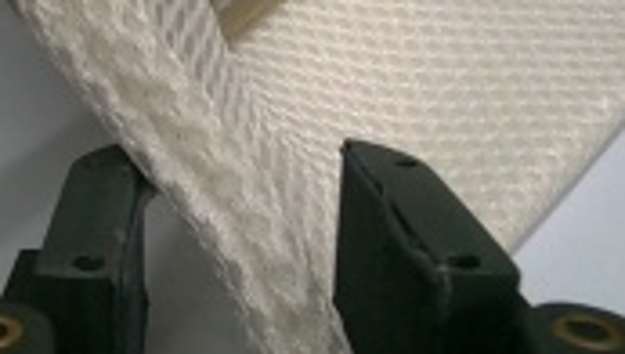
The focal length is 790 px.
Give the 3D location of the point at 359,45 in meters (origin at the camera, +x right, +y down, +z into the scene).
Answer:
(0.007, -0.022, 0.136)

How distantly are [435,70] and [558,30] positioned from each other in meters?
0.031

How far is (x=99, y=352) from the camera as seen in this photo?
7.1 cm

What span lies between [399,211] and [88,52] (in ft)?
0.119

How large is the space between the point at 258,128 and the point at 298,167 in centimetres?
1.3

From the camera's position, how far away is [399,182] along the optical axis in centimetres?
9.0

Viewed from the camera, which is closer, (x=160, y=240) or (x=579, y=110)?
(x=160, y=240)

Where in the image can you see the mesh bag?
[247,200]

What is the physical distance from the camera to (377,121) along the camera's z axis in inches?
5.00

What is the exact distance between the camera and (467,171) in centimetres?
12.7

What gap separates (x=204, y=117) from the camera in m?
0.086

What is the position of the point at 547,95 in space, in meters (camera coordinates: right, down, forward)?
(0.039, -0.014, 0.142)

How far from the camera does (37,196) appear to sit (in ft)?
0.397

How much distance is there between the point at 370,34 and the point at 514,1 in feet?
0.110

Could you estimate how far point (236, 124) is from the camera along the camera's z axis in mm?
92

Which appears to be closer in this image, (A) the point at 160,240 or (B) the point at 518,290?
(B) the point at 518,290

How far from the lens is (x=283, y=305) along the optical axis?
3.50 inches

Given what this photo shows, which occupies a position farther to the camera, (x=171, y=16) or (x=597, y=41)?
(x=597, y=41)
